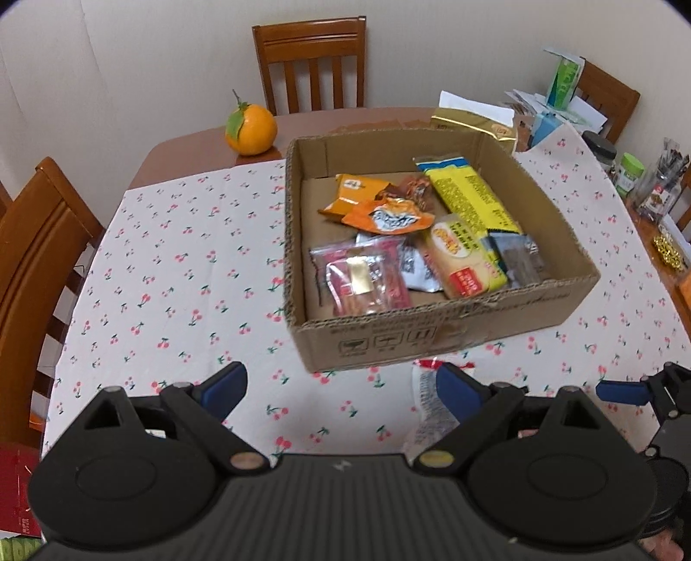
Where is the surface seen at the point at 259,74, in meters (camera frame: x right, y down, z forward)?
(-0.306, -0.804, 0.975)

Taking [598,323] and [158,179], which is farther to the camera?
[158,179]

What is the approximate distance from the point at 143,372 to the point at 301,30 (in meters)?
1.098

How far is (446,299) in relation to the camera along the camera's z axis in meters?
0.272

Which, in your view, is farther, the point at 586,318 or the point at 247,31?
the point at 247,31

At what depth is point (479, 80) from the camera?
1.051 metres

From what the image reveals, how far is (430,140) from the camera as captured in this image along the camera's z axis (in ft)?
1.181

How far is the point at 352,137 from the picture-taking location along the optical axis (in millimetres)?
348

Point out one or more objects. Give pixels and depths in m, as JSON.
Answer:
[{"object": "orange pouch", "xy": [389, 218], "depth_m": 0.280}, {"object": "box", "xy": [432, 336], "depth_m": 0.225}, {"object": "pale yellow pack", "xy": [462, 259], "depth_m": 0.258}, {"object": "desk", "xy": [182, 267], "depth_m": 0.325}, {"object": "pink pack", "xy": [363, 280], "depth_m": 0.242}, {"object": "white pouch", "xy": [426, 397], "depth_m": 0.231}]

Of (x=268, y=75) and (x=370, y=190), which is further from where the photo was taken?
(x=268, y=75)

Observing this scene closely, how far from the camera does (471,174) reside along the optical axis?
34.5 centimetres

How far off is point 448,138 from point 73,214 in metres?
0.553

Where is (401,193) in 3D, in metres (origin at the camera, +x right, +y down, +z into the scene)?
(0.060, -0.097, 0.308)

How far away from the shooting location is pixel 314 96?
1022mm

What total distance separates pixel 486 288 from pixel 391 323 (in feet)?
0.338

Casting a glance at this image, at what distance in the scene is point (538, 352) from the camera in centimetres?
25.2

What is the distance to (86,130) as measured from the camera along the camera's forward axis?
0.942 metres

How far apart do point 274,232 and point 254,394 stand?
182mm
